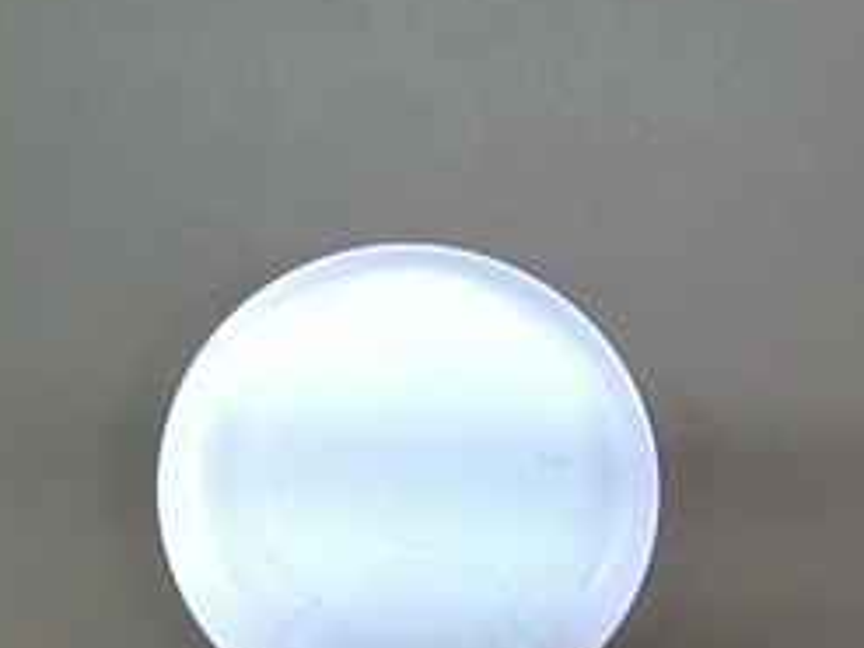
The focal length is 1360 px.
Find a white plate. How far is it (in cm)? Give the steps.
Position in the image: (404, 450)
Edges: (159, 490), (655, 490)
Apparent size = 655 − 159 = 496 px
Physical size ≈ 18.4 cm
Depth = focal length × physical size / apparent size = 1360 × 18.4 / 496 = 50.5 cm
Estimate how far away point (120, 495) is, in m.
0.513
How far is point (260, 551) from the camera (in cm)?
51.4
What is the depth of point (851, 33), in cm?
49.2
